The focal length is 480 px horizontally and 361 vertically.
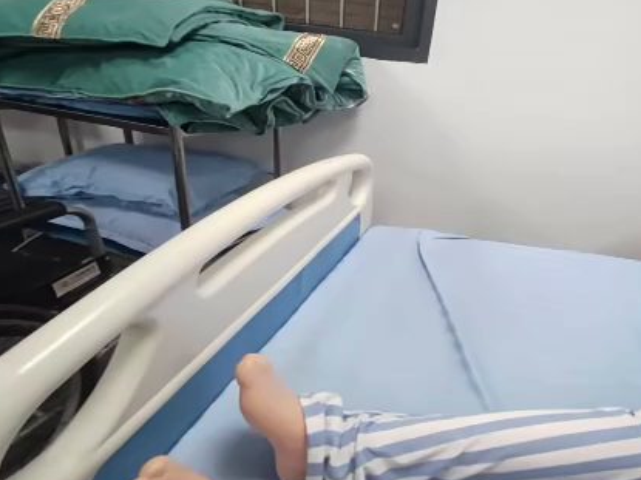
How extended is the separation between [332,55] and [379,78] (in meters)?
0.258

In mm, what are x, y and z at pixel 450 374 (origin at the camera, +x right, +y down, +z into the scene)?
(179, 243, 658)

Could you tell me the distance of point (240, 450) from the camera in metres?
0.585

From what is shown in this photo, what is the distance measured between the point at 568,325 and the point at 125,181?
1259mm

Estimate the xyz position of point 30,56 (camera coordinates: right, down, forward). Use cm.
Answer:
(-63.1, -55.1, 122.0)

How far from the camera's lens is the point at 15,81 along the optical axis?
1.314 metres

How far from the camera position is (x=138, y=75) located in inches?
40.57

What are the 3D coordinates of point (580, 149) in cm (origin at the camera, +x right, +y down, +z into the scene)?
(68.3, -31.5, 112.7)

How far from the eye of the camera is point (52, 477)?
44.0cm

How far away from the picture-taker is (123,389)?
1.606 ft

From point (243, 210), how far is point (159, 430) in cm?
29.4

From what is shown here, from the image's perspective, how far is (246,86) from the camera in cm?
102.8

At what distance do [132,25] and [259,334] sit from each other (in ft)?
2.789

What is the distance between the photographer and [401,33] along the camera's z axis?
4.131 feet

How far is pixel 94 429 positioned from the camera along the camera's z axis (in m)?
0.475

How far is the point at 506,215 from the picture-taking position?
4.240 ft

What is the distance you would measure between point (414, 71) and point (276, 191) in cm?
90.8
